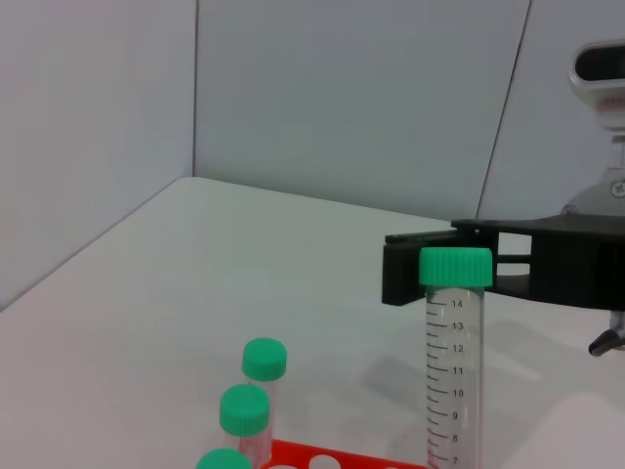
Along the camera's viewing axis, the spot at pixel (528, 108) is 71.5 centimeters out.
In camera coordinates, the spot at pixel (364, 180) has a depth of 77.4 centimeters.
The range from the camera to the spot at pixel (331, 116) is 74.4 centimeters.
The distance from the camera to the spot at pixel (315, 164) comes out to 77.3 centimeters.
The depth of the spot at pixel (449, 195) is 77.1 centimeters.
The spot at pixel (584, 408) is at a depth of 45.7 centimeters.
